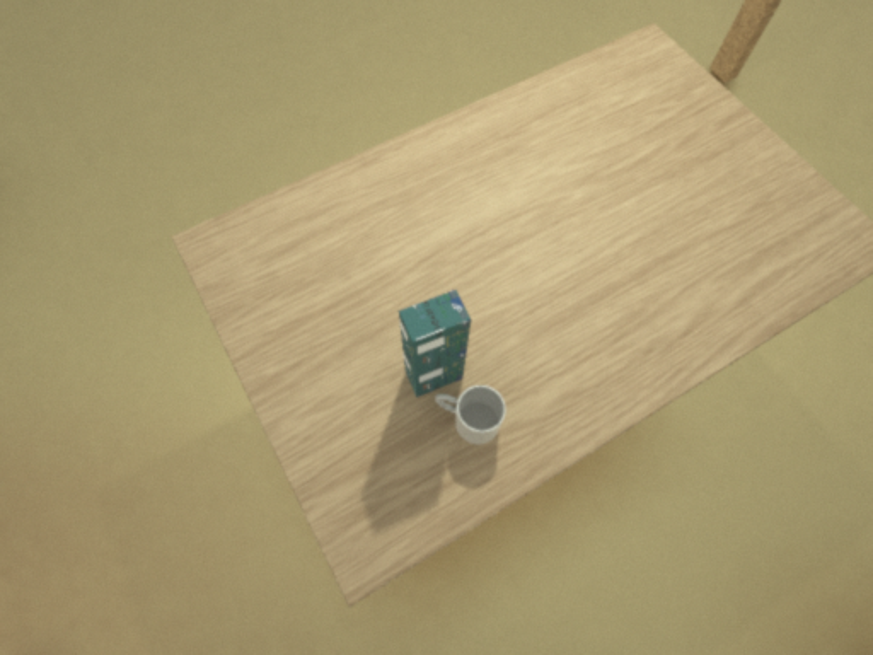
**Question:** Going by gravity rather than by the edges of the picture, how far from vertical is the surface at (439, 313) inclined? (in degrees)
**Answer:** Roughly 90°.

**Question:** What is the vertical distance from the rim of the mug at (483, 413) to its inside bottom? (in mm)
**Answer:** Roughly 83 millimeters.

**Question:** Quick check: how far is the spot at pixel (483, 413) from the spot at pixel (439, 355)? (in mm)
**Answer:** Roughly 184 millimeters.

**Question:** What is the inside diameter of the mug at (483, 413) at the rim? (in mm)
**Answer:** Roughly 75 millimeters.

